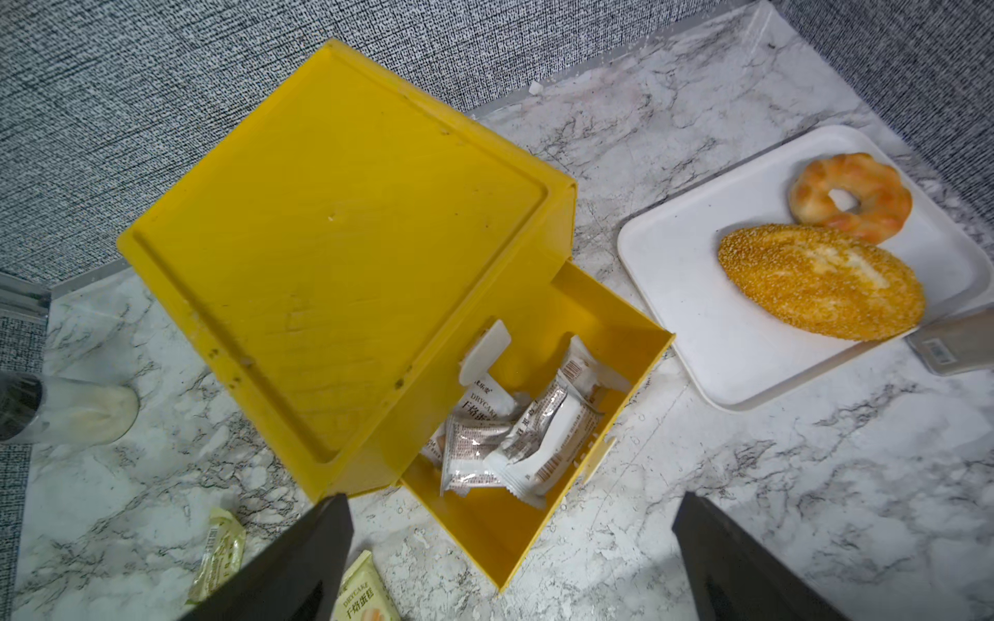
Quick sanity check: is the bottom drawer at pixel (x=585, y=302) closer than 0.1 m to the end effector tips? Write 1 for yes and 0 for no.
0
What is the depth gap between the gripper fingertips and the white packet at pixel (x=474, y=436), along the approach direction only (meters)? Tell me briefly.
Around 0.124 m forward.
How far does the white packet at pixel (x=474, y=436) sit to either side of the jaws (meters)? Tell me briefly.
0.024 m to the left to line up with the white packet at pixel (x=474, y=436).
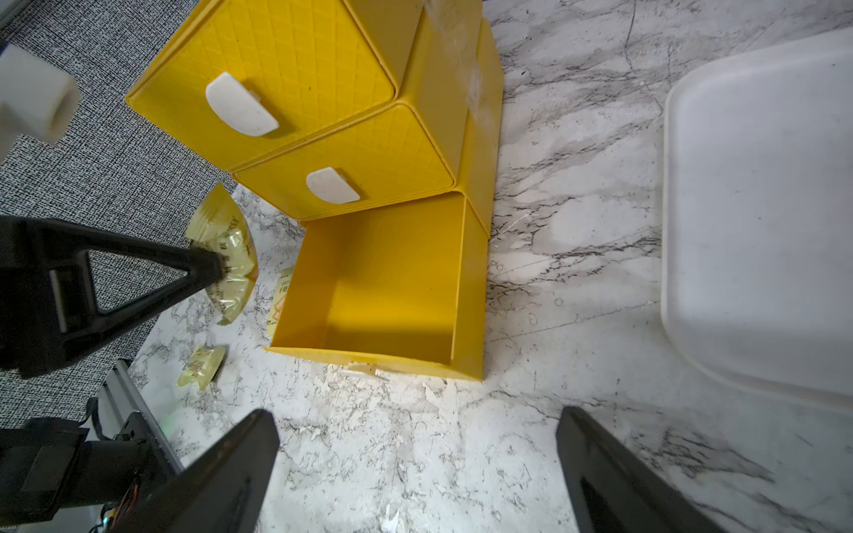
Quick sanity check: is the bottom drawer at pixel (x=386, y=293) closer than 0.4 m to the end effector tips? Write 1 for yes and 0 for no.
1
What is the depth gap between the gripper fingertips and the pale yellow packet at pixel (x=217, y=230), along the approach direction only (meters)? Tell me briefly.
Around 0.114 m forward.
How far does the pale yellow packet at pixel (x=217, y=230) sit to either side of the jaws (meters)? Tell me briefly.
0.127 m to the left to line up with the pale yellow packet at pixel (x=217, y=230).
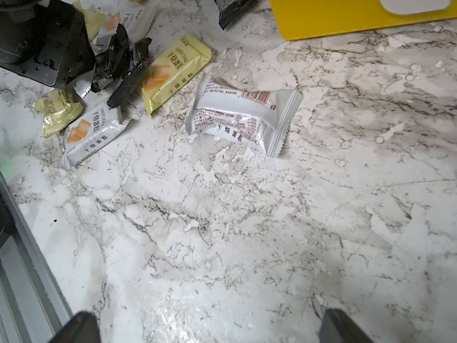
Quick sanity check: is the white cookie packet at pixel (x=241, y=116) closer than 0.34 m to the end effector tips? Write 1 for yes and 0 for no.
1
